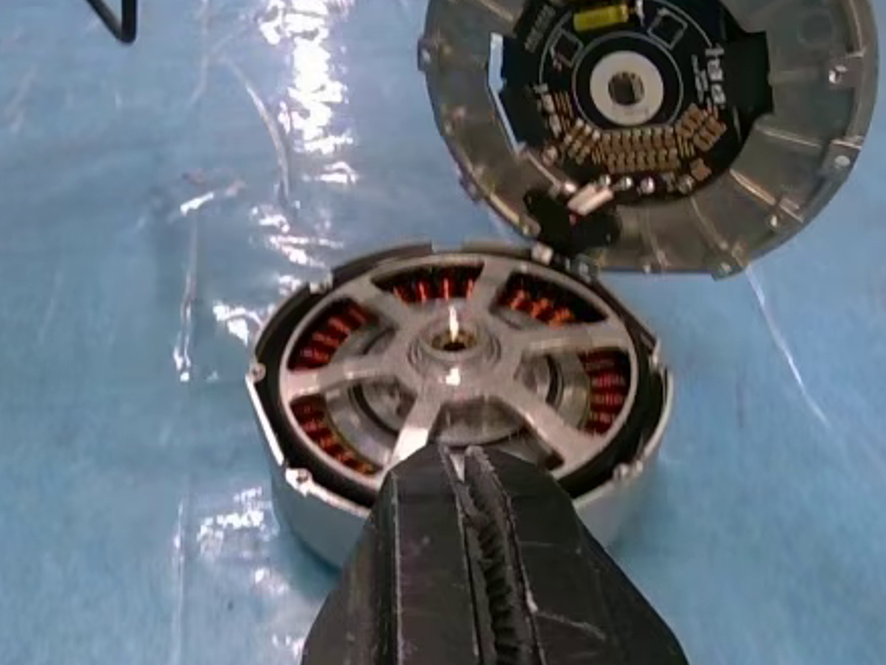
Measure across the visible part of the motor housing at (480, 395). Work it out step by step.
True size ~ 9.0 cm
Opposite edges: (257, 416), (671, 379)
Size in the image = sqrt((671 - 257)**2 + (416 - 379)**2) = 416 px
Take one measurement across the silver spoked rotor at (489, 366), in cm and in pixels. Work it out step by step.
True size ~ 8.0 cm
Opposite edges: (280, 380), (636, 357)
Size in the image = sqrt((636 - 280)**2 + (380 - 357)**2) = 357 px
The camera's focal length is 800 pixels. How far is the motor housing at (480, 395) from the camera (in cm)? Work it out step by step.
Distance = focal length * true size / size in the image = 800 * 9.0 / 416 = 17.3 cm
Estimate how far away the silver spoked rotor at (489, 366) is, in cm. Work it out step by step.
Distance = focal length * true size / size in the image = 800 * 8.0 / 357 = 17.9 cm
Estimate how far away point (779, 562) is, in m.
0.177
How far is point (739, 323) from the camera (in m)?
0.236
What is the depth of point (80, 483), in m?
0.204
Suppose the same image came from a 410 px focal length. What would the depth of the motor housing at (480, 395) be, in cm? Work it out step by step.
Distance = focal length * true size / size in the image = 410 * 9.0 / 416 = 8.9 cm
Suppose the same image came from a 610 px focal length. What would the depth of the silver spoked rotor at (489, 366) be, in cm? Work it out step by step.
Distance = focal length * true size / size in the image = 610 * 8.0 / 357 = 13.7 cm
